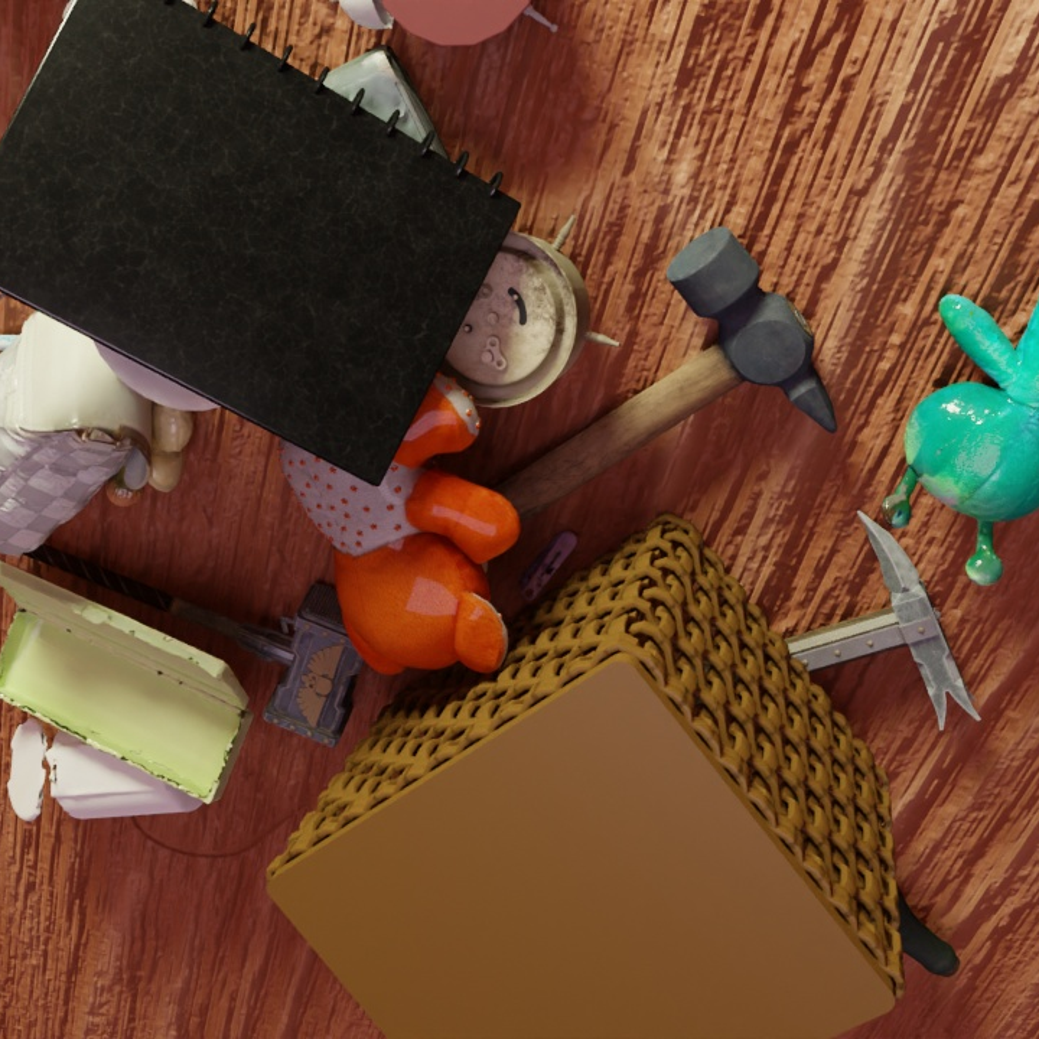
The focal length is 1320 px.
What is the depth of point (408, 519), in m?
0.70
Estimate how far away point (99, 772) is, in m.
0.90
